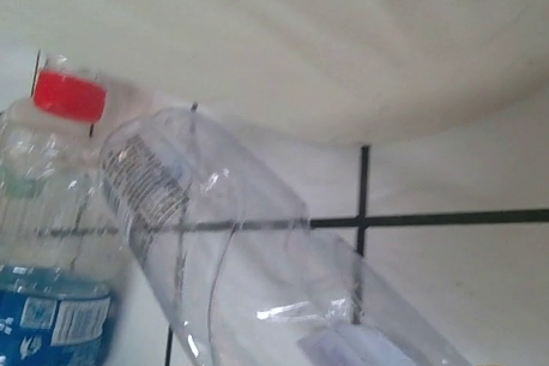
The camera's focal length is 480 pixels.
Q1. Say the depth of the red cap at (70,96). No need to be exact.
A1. I'd estimate 23 cm.

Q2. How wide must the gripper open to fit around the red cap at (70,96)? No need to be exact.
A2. Just about 2 cm.

